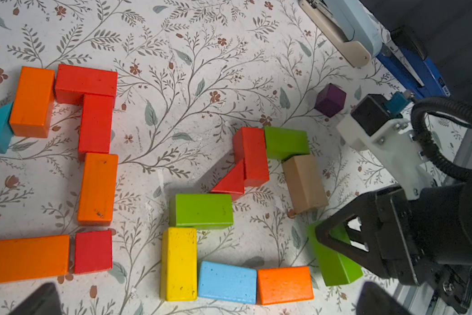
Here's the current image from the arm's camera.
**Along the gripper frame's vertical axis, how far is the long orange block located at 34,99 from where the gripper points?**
Down: 24 millimetres.

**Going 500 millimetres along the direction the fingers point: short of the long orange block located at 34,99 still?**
No.

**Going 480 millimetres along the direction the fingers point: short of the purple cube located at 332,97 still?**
No.

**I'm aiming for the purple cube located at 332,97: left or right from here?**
right

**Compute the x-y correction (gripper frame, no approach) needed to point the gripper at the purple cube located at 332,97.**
Right: 176 millimetres / down: 74 millimetres.

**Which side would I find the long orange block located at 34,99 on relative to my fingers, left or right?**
left

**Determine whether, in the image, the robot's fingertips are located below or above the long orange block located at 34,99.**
Below.

